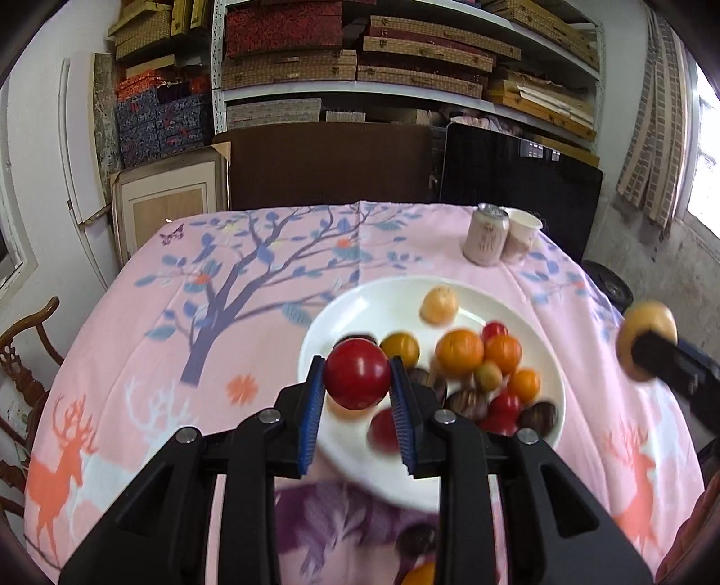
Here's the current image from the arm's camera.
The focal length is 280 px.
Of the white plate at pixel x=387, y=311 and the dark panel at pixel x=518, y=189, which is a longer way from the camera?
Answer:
dark panel
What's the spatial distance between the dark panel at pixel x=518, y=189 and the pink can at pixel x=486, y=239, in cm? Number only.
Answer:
87.4
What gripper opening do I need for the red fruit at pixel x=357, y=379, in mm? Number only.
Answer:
29
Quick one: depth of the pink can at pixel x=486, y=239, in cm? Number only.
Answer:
39.2
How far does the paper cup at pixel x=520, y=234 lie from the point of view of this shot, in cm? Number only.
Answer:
39.2
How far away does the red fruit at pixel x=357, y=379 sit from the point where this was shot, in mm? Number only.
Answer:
107
